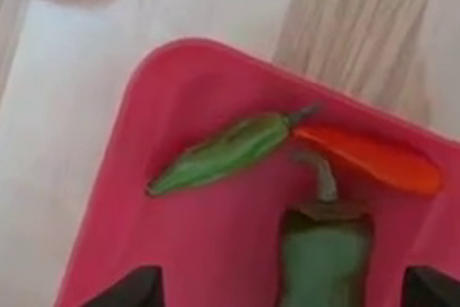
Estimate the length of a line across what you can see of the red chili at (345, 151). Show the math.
True size: about 5.8 cm
Endpoints: (292, 135), (443, 182)
Size in pixels = sqrt((443 - 292)^2 + (182 - 135)^2) = 158 px
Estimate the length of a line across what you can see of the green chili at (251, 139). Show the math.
True size: about 6.3 cm
Endpoints: (154, 194), (308, 108)
Size in pixels = sqrt((308 - 154)^2 + (194 - 108)^2) = 176 px
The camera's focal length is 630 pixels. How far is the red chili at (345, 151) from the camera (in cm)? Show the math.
Depth = focal length * true size / size in pixels = 630 * 5.8 / 158 = 23.1 cm
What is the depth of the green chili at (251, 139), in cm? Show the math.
Depth = focal length * true size / size in pixels = 630 * 6.3 / 176 = 22.6 cm
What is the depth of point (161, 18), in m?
0.226
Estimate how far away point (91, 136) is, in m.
0.237
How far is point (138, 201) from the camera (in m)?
0.238
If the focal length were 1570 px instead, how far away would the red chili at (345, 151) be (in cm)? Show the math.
Depth = focal length * true size / size in pixels = 1570 * 5.8 / 158 = 57.6 cm
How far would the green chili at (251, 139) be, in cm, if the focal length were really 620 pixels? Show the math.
Depth = focal length * true size / size in pixels = 620 * 6.3 / 176 = 22.2 cm
